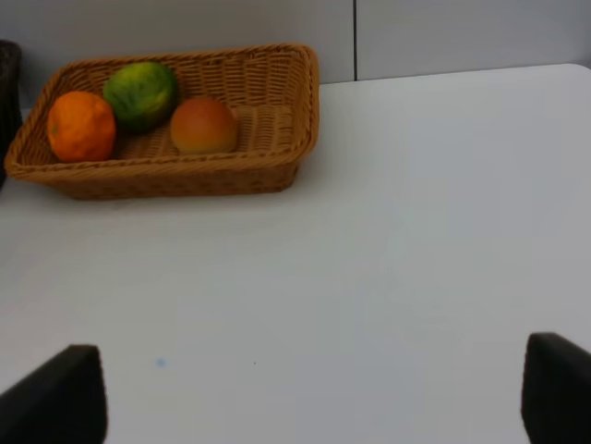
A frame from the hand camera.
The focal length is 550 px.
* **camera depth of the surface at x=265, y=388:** 16.1 inches.
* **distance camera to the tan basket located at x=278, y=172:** 20.3 inches.
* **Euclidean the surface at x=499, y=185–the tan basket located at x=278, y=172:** 8.4 inches.
